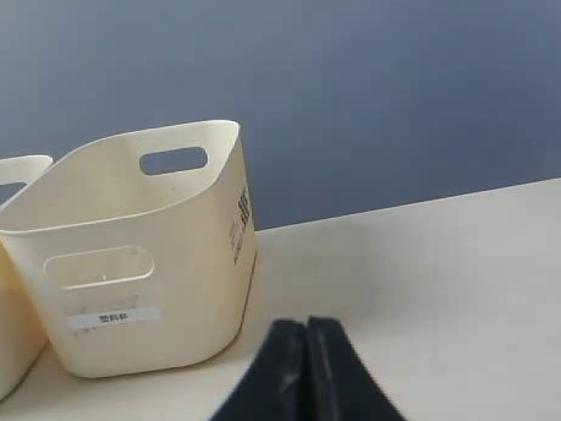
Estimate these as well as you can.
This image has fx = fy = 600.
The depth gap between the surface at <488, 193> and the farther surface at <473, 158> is 11 inches.
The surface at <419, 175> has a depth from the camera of 38 inches.
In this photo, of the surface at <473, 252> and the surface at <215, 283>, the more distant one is the surface at <473, 252>.
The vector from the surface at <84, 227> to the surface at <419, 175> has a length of 26 inches.
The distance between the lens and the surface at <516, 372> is 16 inches.
